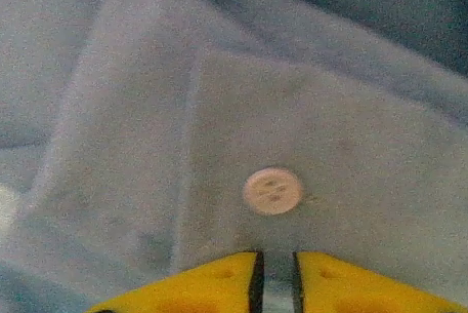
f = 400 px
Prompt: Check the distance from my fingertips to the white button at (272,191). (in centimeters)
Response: 2.7 centimeters

